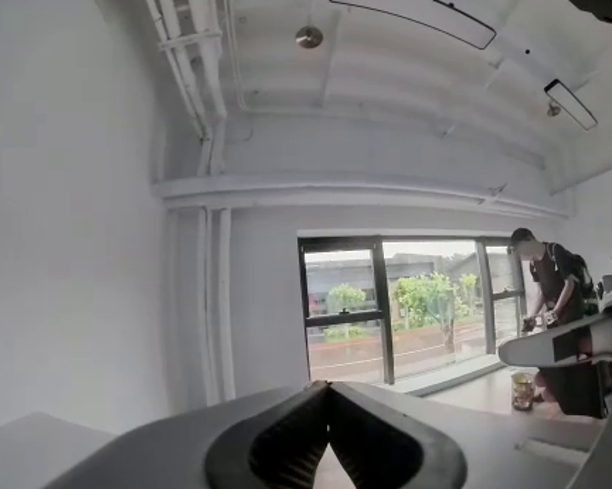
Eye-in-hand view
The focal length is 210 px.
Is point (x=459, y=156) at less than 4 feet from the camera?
No
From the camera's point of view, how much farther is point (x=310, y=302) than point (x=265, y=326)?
1.1 feet
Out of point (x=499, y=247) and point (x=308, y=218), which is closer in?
Point (x=308, y=218)
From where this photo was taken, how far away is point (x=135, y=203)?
4.0 feet
